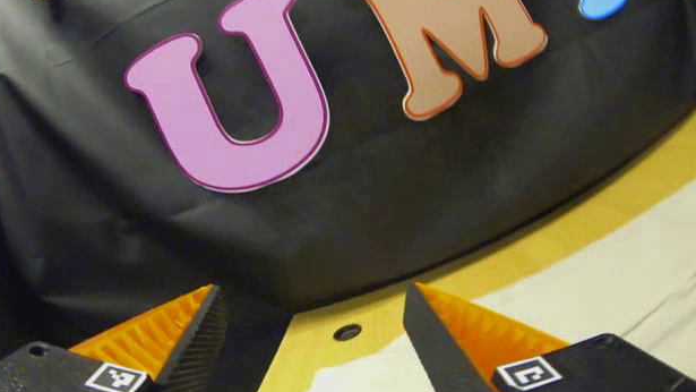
### Estimate how far from the lens the yellow wooden table @ (565, 230) is. Answer in inches. Leave out the unit.
22.1

### Is the point at (510, 2) more distant from the camera than 10 inches?
Yes

### Tell me the distance between the camera and the point at (209, 222). Answer in inches. Leave out the unit.
20.1

### Checking: how far is the point at (276, 25) from my camera right now (inches)? Leave out the unit.
16.9

### Kindly provide the distance between the point at (209, 222) and the yellow wooden table @ (565, 230). Answer in inches. Leave out the unit.
23.2

### How far away from the viewer does the point at (243, 160) sit (inches)? Leave out the unit.
18.9

### Range to the point at (546, 31) (inches)? Leave out the unit.
18.8

